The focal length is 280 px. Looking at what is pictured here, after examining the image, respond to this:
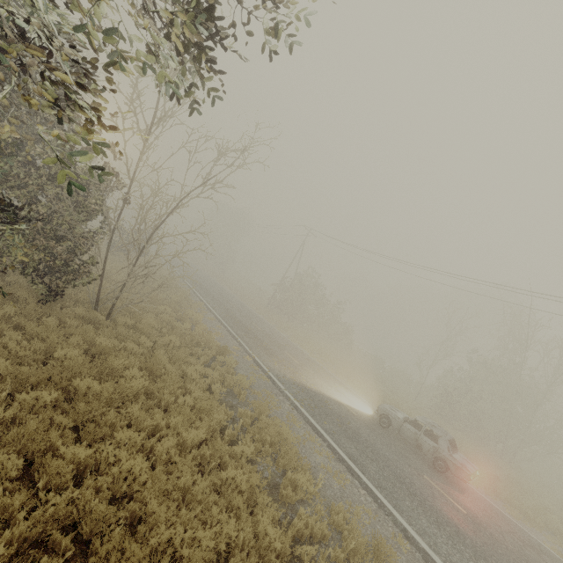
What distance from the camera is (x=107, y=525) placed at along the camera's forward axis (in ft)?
13.6

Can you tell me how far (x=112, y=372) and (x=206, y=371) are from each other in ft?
10.4

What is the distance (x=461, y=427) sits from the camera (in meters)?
22.0

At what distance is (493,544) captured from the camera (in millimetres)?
8273

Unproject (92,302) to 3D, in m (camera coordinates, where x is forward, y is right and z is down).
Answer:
(10.59, -7.10, 0.78)

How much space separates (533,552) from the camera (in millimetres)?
9047

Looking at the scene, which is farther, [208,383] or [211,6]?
[208,383]

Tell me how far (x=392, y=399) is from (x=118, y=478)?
1976 centimetres

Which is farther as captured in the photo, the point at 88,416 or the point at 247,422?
the point at 247,422

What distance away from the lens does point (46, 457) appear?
4477mm

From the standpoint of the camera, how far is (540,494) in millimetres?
15695

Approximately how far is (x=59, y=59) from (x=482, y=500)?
55.3 ft

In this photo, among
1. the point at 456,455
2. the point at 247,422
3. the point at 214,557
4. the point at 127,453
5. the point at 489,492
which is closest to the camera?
the point at 214,557

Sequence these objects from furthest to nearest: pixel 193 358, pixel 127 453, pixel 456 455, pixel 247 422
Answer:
pixel 456 455, pixel 193 358, pixel 247 422, pixel 127 453

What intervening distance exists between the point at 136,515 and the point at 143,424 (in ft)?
6.51

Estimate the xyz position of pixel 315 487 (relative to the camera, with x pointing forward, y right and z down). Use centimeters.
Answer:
(687, 83, 504)

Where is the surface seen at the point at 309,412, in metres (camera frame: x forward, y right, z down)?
(11.34, 1.12, 5.26)

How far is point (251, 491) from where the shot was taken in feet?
19.6

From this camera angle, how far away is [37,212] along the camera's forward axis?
9.04 meters

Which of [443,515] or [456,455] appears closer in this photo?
[443,515]

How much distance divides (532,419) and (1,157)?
2884 centimetres

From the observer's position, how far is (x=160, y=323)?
44.1 ft
